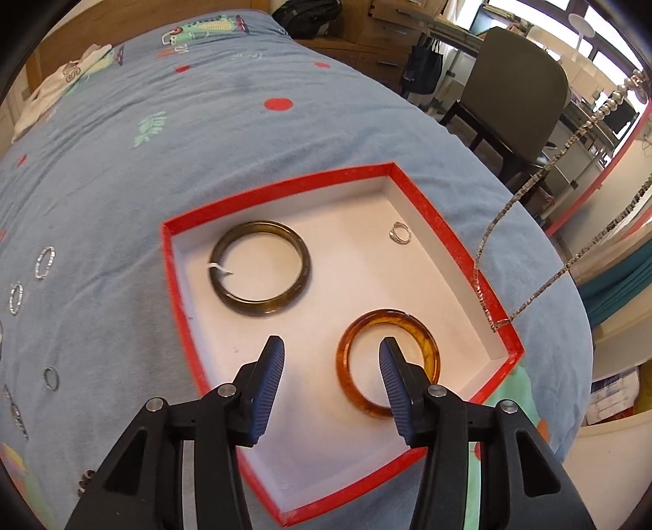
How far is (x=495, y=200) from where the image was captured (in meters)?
0.287

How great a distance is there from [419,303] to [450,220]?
4.11 inches

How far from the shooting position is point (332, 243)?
203mm

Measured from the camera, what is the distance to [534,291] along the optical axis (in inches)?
8.77

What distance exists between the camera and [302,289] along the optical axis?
0.584 feet

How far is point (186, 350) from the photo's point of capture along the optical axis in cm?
11.5

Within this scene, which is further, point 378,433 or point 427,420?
point 378,433

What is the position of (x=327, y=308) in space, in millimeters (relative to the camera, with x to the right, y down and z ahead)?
(-3, 22, 178)

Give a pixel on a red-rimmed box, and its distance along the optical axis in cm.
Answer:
[435, 221], 19.3 cm

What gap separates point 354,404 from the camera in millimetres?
152

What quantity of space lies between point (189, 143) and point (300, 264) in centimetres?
22.0

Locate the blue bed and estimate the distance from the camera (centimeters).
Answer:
(204,135), 24.9 centimeters

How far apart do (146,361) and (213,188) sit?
161 mm

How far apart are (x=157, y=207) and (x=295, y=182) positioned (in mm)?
136

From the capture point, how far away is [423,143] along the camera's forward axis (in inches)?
12.27

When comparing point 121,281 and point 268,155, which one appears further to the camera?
point 268,155

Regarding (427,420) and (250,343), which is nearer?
(427,420)

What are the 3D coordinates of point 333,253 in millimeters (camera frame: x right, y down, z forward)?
(2, -19, 199)

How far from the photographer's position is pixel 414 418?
69mm
